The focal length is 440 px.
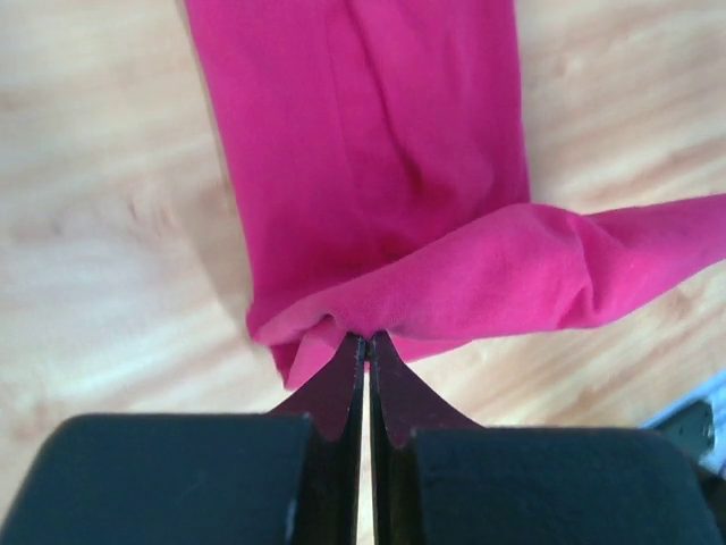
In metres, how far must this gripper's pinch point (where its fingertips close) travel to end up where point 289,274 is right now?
0.148

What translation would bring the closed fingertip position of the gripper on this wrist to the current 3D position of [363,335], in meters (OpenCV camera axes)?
(-0.001, -0.003, -0.016)

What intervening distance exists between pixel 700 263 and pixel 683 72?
0.981 feet

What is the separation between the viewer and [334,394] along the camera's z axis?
0.087 meters

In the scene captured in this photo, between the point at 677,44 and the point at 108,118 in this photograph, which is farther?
the point at 677,44

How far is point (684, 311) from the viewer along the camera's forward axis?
1.497 feet

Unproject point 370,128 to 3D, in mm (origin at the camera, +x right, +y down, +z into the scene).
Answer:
(0, -96, 290)

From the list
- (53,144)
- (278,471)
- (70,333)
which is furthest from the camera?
(70,333)

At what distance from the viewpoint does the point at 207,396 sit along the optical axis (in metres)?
0.297

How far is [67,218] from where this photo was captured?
0.817ft

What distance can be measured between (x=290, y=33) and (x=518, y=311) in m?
0.206

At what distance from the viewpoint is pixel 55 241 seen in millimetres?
249

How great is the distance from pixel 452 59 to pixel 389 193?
0.321ft

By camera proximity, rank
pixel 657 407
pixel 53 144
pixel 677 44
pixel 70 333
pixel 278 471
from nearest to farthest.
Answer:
pixel 278 471 < pixel 53 144 < pixel 70 333 < pixel 677 44 < pixel 657 407

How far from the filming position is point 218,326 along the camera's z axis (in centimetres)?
29.1

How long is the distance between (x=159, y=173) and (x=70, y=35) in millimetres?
80

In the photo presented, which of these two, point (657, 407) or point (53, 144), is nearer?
point (53, 144)

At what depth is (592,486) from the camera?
1.19 inches

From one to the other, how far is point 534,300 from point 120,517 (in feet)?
0.533

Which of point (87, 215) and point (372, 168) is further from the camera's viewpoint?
point (372, 168)

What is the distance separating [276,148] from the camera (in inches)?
10.57

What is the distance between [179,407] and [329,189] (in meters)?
0.175

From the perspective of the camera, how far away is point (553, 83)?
346 millimetres

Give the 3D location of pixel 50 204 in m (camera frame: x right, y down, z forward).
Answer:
(-0.179, -0.040, 0.245)

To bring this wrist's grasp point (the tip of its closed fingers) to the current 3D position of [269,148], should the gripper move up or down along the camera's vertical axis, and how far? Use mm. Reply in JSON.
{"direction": "up", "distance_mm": 98}

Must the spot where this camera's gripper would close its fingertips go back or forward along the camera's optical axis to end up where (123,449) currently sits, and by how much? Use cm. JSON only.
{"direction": "back", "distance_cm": 11.7}

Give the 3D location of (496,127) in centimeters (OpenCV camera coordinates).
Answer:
(9.2, -10.8, 32.2)
